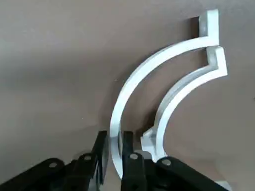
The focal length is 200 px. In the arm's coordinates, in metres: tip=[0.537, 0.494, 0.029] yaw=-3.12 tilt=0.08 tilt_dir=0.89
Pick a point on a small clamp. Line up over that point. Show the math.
Small clamp: pixel (179, 92)
Where the gripper would land: (117, 139)
Gap right in the picture ~ 0.049 m
Gap up in the picture ~ 0.038 m
Picture right, in the arm's axes = (cos(yaw), sin(yaw)) = (cos(-3.12), sin(-3.12)) = (-1.000, -0.022)
Picture up, in the arm's axes = (-sin(yaw), cos(yaw)) = (0.022, -1.000)
Move = gap right * picture right + gap up * picture up = 0.049 * (-1.000, -0.022) + 0.038 * (0.022, -1.000) = (-0.048, -0.039) m
New position = tip + move = (0.537, 0.494) + (-0.048, -0.039) = (0.489, 0.455) m
Distance to move = sqrt((-0.048)**2 + (-0.039)**2) = 0.062 m
Lined up already (within 0.02 m)? 0.062 >= 0.02, so no
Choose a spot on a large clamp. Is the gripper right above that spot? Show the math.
Large clamp: pixel (144, 73)
Where the gripper would land: (117, 139)
Gap right in the picture ~ 0.021 m
Gap up in the picture ~ 0.054 m
Picture right, in the arm's axes = (cos(yaw), sin(yaw)) = (cos(-3.12), sin(-3.12)) = (-1.000, -0.022)
Picture up, in the arm's axes = (-sin(yaw), cos(yaw)) = (0.022, -1.000)
Move = gap right * picture right + gap up * picture up = 0.021 * (-1.000, -0.022) + 0.054 * (0.022, -1.000) = (-0.020, -0.054) m
New position = tip + move = (0.537, 0.494) + (-0.020, -0.054) = (0.517, 0.440) m
Distance to move = sqrt((-0.020)**2 + (-0.054)**2) = 0.058 m
Lined up (within 0.02 m)? 0.058 >= 0.02, so no
